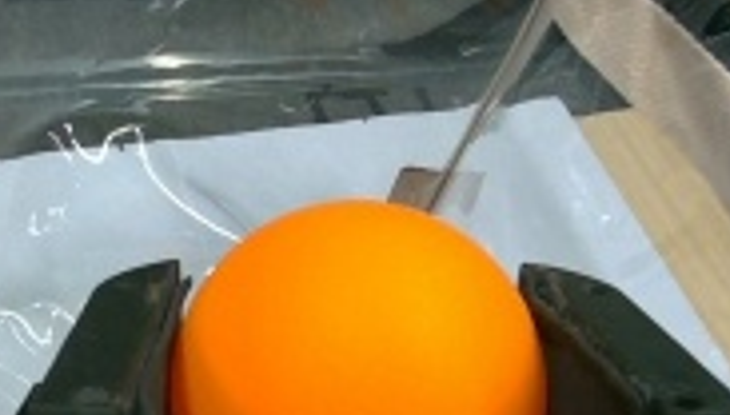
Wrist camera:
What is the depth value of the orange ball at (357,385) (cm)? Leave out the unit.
8.0

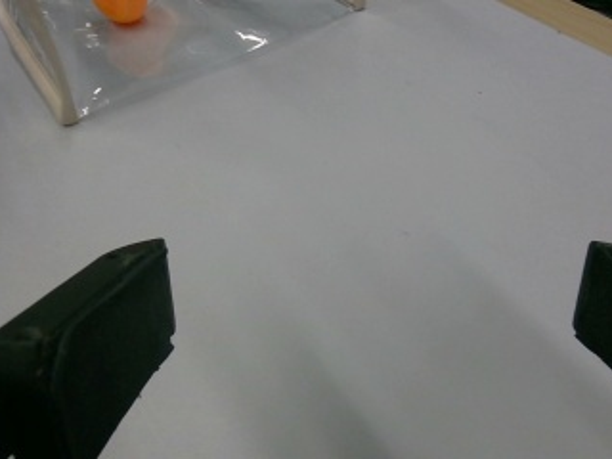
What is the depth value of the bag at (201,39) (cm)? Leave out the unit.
32.6

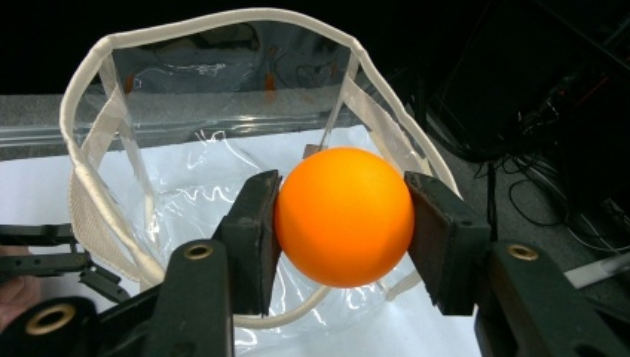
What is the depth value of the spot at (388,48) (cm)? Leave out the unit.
131.3

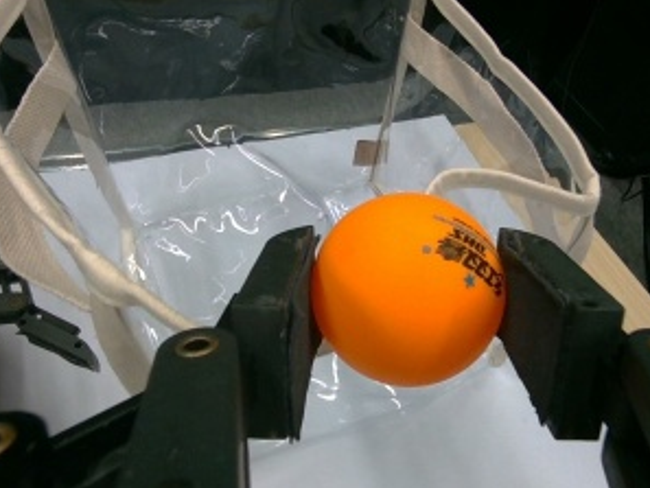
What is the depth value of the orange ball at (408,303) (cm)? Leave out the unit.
8.3

